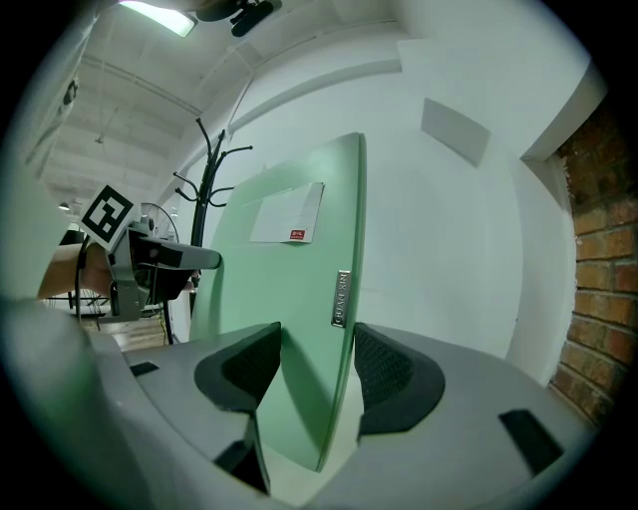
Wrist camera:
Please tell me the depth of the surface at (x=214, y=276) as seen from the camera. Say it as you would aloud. Seventeen centimetres
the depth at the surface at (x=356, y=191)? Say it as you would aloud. Twelve centimetres
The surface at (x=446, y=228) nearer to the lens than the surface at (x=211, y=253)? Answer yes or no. No
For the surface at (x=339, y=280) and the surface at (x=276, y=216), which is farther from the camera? The surface at (x=276, y=216)
